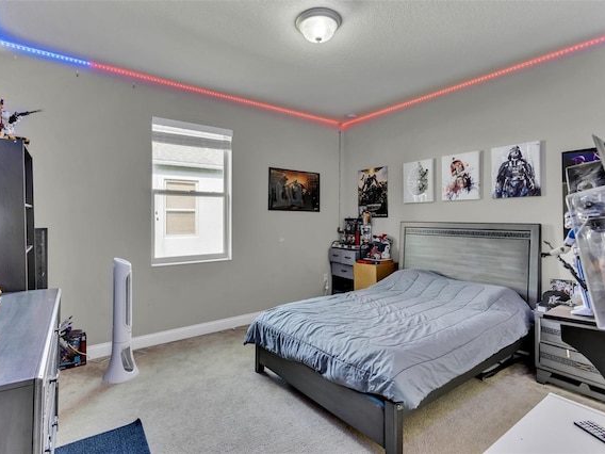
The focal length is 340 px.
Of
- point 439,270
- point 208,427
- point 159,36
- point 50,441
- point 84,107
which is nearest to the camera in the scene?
point 50,441

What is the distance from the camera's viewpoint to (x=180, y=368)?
283cm

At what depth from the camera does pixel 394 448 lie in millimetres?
1686

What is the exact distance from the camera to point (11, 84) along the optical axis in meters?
2.71

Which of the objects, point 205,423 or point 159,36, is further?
point 159,36

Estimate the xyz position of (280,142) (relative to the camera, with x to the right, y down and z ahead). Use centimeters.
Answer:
(-28, -107, 426)

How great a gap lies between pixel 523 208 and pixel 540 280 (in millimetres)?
664

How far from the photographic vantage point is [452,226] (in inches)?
142

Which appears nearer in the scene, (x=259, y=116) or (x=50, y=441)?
(x=50, y=441)

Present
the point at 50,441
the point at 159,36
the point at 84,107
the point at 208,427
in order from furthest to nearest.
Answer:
1. the point at 84,107
2. the point at 159,36
3. the point at 208,427
4. the point at 50,441

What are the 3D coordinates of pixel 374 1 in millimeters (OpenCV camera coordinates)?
(454, -1421, 2124)

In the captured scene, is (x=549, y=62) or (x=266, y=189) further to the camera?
(x=266, y=189)

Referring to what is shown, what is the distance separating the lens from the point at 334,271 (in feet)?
15.5

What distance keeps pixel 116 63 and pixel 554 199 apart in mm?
4019

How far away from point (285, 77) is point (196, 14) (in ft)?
3.79

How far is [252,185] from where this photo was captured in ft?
13.2

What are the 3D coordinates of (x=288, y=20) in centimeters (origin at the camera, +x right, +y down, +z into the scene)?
(-10, -141, 231)

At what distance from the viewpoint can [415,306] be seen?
2864 mm

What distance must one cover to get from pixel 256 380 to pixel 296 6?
2658 mm

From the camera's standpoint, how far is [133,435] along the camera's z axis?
196cm

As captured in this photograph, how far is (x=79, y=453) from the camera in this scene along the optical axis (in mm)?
1803

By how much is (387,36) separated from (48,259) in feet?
10.8

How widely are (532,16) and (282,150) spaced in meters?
2.73
